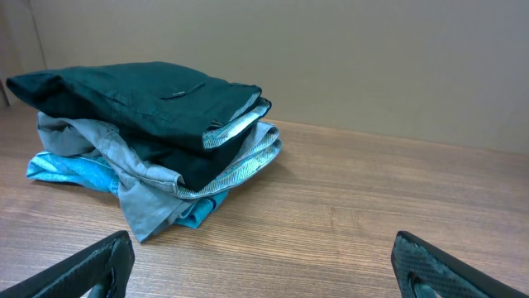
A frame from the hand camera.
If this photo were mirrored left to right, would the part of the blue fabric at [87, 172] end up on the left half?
no
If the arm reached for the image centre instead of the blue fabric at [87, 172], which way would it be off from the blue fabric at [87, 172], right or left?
right
